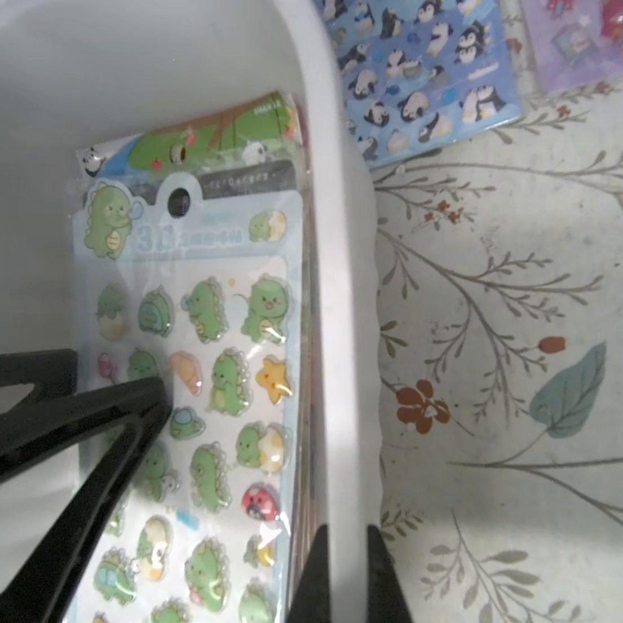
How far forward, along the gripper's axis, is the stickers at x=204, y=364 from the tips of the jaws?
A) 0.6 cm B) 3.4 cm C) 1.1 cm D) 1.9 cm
B)
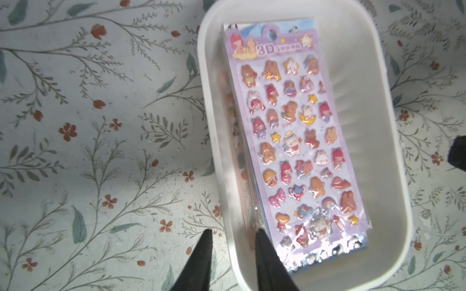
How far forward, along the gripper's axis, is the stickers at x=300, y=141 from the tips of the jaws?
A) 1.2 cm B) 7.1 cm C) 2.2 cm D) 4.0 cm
B)
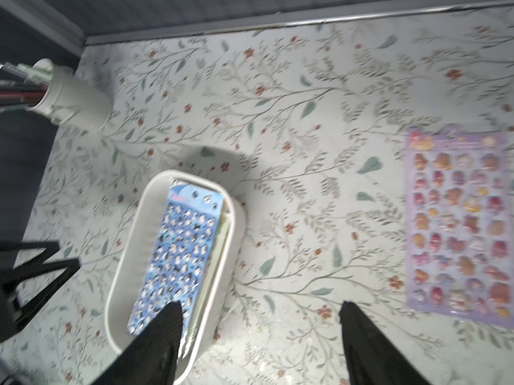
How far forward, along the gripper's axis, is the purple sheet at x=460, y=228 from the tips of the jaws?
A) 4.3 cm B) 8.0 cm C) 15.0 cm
C)
